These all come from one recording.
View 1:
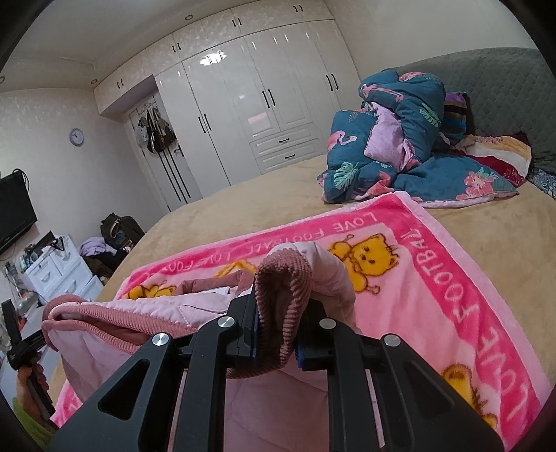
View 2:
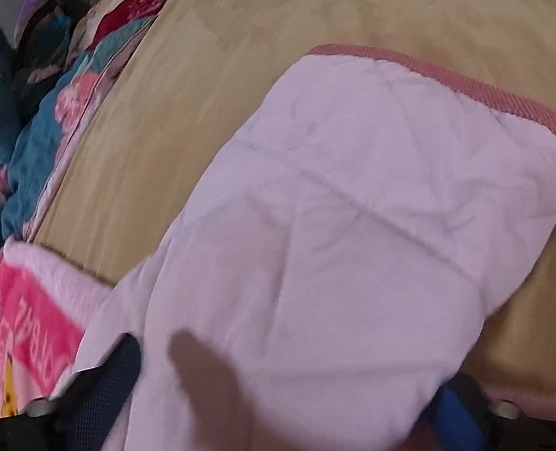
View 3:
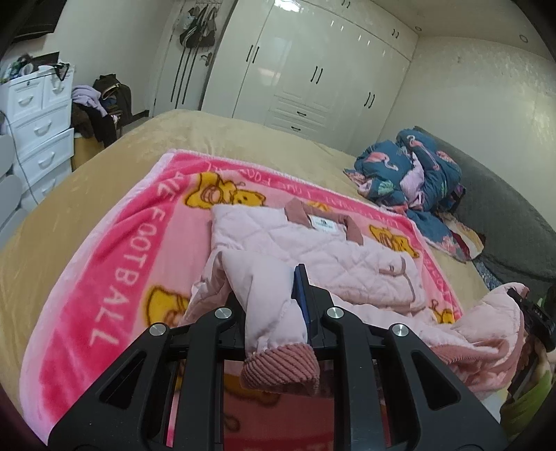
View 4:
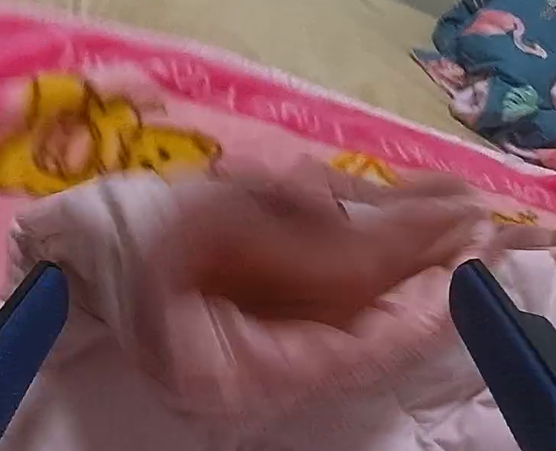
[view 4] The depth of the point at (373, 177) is 0.56 m.
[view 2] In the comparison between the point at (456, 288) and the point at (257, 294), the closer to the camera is the point at (456, 288).
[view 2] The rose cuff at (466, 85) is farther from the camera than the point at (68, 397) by 0.03 m.
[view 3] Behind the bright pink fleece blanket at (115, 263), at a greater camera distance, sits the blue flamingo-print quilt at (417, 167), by 0.77 m.
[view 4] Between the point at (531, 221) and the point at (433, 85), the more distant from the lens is the point at (433, 85).
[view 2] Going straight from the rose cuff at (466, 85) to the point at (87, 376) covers 0.16 m.
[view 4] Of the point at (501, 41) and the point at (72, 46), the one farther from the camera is the point at (501, 41).
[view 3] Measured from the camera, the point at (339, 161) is 1.44 m away.
